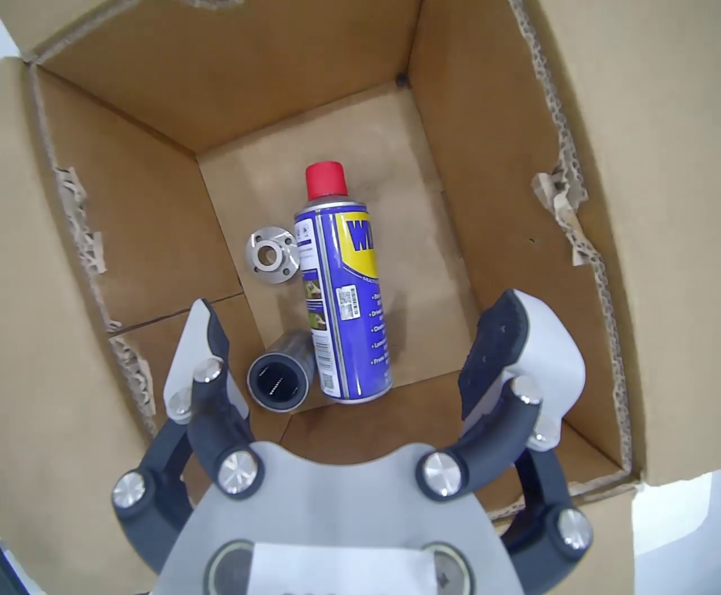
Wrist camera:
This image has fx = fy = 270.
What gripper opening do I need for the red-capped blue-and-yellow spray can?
Something like 5.9 cm.
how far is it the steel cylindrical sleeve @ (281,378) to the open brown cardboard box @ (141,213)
15.6 cm or so.
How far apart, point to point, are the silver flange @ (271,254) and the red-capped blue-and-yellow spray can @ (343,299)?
Estimated: 10.2 cm.
